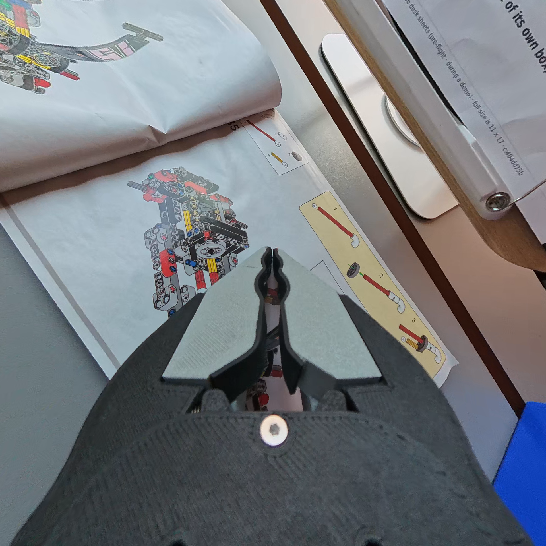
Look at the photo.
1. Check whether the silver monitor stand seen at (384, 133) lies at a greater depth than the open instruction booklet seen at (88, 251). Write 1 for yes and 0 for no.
1
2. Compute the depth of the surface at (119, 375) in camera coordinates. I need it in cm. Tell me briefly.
The depth of the surface at (119, 375) is 6.4 cm.
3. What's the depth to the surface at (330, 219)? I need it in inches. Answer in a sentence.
Seen from the camera, the surface at (330, 219) lies at a depth of 7.3 in.
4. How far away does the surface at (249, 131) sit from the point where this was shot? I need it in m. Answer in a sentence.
In camera coordinates, the surface at (249, 131) has a depth of 0.176 m.
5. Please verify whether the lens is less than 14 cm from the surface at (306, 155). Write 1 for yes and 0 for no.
0
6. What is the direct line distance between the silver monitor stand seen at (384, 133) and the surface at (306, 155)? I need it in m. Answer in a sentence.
The surface at (306, 155) lies at a distance from the silver monitor stand seen at (384, 133) of about 0.112 m.
